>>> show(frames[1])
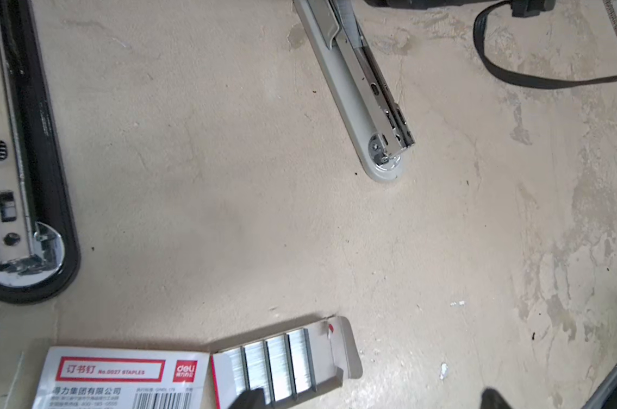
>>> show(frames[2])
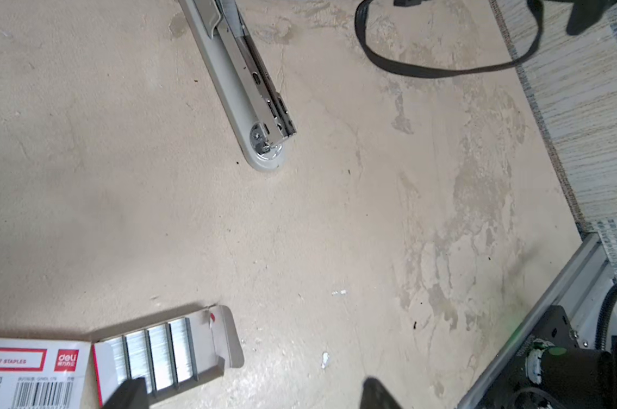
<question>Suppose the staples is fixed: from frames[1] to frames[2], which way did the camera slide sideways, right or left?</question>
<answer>Right</answer>
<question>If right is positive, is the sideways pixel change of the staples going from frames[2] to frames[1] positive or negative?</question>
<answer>Positive</answer>
